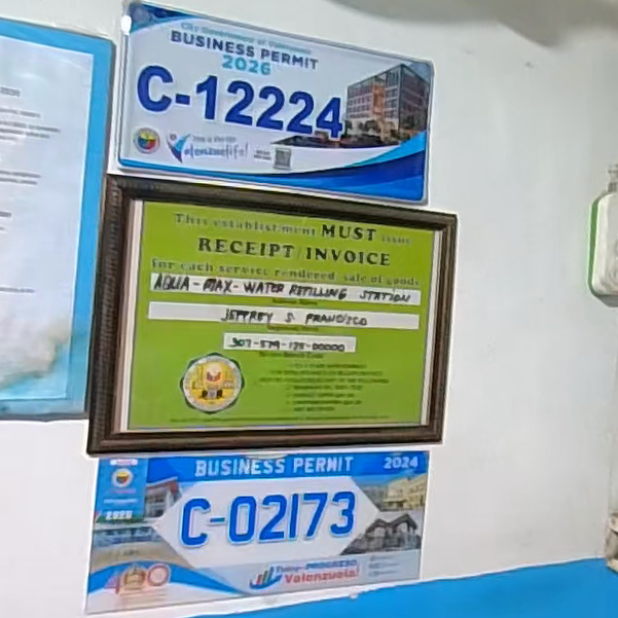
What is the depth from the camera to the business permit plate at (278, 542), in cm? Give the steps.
Edges: (92, 534), (423, 528)
True size parallel to the image plane ≈ 30.0 cm
Apparent size = sqrt((423 - 92)^2 + (534 - 528)^2) = 331 px
Focal length ≈ 650 px
Depth = focal length * true size / apparent size = 650 * 30.0 / 331 = 58.9 cm
